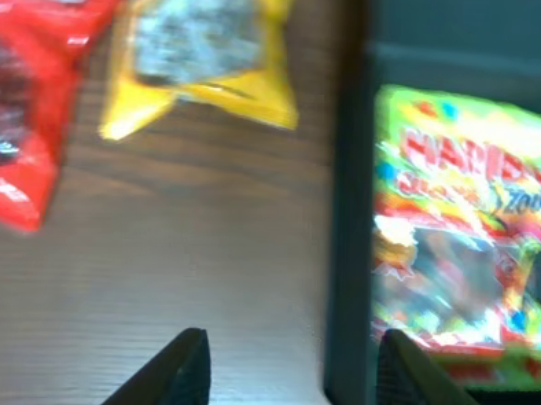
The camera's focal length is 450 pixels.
The sideways correction needed to align the end effector with the gummy bag seen at (x=197, y=43) is 5.1 cm left.
In gripper coordinates, the vertical delta from the gripper's pointing axis to the gummy bag seen at (x=197, y=43) is 3.9 cm up.
In the pointing direction, the distance still to close between the jaws and the gummy bag seen at (x=197, y=43) is 18.6 cm.
